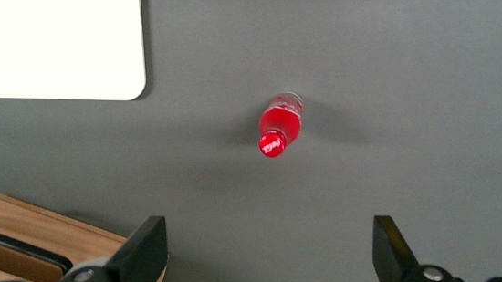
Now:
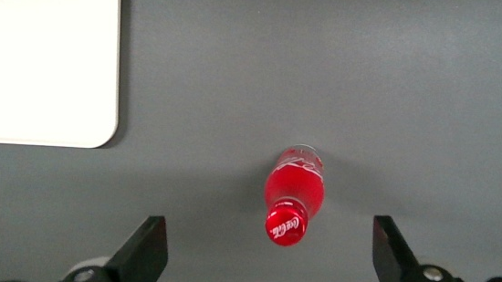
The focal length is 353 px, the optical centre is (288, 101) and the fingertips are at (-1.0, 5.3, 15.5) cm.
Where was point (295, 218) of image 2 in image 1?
[278, 140]
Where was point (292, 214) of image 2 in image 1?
[276, 138]
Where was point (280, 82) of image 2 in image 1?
[269, 44]
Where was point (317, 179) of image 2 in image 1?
[295, 116]
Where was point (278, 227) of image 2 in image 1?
[267, 146]
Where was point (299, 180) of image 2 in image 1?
[282, 117]
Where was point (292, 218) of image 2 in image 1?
[275, 140]
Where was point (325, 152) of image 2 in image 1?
[305, 97]
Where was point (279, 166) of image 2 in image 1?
[269, 108]
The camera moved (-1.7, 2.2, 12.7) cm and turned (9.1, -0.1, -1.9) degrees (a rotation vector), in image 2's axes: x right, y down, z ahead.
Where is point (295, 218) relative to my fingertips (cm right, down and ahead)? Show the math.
Match in image 1: (278, 140)
Lens distortion: small
Corrected for the turn = (278, 140) rotated by (-9.1, 0.1, 1.9) degrees = (276, 198)
Parallax in y = 198 - 218 = -20 px
Pixels from centre = 198 - 101 = 97 px
Depth = (focal length × move down - pixels from centre × move ahead) / parallax = (353 × 2.2 - 97 × 12.7) / (-20) = (776.6 - 1231.9) / (-20) = -455.3 / (-20) = 22.8 cm
Right of the camera = (x - centre x) × depth / focal length = (295 - 288) × 22.8 / 353 = 0.5 cm
Down from the camera = (y - centre y) × depth / focal length = (218 - 101) × 22.8 / 353 = 7.6 cm
Offset = (right, down, depth) - fingertips = (0.5, 7.6, 22.8) - (-1.0, 5.3, 15.5) = (1.5, 2.3, 7.3) cm
Would the fingertips close on that exact spot? no
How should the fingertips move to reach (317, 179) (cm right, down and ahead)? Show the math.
Match in image 1: (295, 116)
Lens distortion: small
Corrected for the turn = (295, 116) rotated by (-9.1, 0.1, 1.9) degrees = (294, 173)
Parallax in x = 294 - 317 = -23 px
Pixels from centre = 294 - 288 = 6 px
Depth = (focal length × move right - pixels from centre × move ahead) / parallax = (353 × (-1.7) - 6 × 12.7) / (-23) = (-600.1 - 76.2) / (-23) = -676.3 / (-23) = 29.4 cm
Right of the camera = (x - centre x) × depth / focal length = (317 - 288) × 29.4 / 353 = 2.4 cm
Down from the camera = (y - centre y) × depth / focal length = (179 - 101) × 29.4 / 353 = 6.5 cm
Offset = (right, down, depth) - fingertips = (2.4, 6.5, 29.4) - (-1.0, 5.3, 15.5) = (3.4, 1.2, 13.9) cm
Would the fingertips close on that exact spot? no
